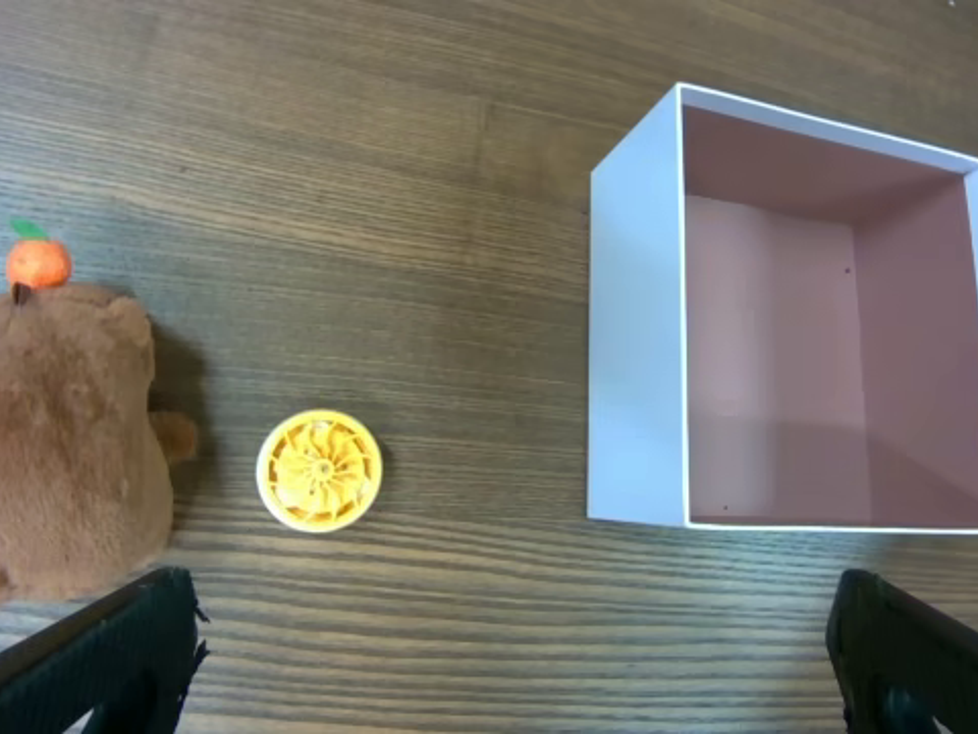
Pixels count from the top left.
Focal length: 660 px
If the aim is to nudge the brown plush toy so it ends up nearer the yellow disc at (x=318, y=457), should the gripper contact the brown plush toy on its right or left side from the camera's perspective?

left

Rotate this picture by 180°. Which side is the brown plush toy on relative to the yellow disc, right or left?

right

